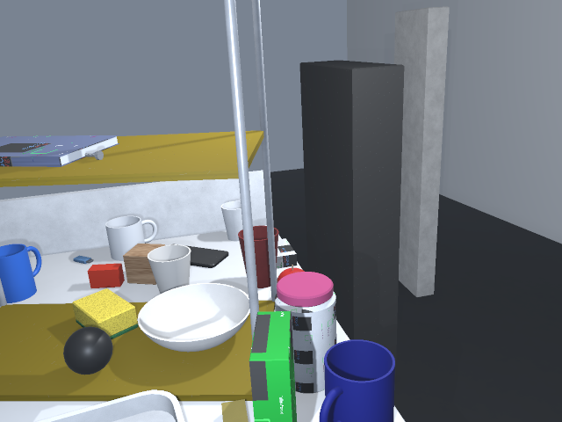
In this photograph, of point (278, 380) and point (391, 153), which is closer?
point (278, 380)

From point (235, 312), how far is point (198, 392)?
0.176 m

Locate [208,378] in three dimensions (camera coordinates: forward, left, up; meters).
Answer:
(0.695, 0.102, -0.235)

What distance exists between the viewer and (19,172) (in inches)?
23.71

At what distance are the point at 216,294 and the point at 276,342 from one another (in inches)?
15.56

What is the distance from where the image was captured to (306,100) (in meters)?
2.190

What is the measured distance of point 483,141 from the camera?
385.7cm

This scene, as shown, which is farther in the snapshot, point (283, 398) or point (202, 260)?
point (202, 260)

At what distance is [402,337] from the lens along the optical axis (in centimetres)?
241.0

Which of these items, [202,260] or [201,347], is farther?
[202,260]

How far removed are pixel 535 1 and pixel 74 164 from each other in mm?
3472

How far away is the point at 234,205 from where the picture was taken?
1.218m

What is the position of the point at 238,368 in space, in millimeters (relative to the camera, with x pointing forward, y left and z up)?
(712, 61, -227)

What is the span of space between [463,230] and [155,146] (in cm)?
330.2

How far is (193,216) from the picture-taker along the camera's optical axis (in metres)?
1.333

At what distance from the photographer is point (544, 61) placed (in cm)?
322.2

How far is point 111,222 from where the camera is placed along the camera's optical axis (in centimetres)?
114.6

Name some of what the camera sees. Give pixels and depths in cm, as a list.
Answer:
- jar [309, 324]: 62.8 cm
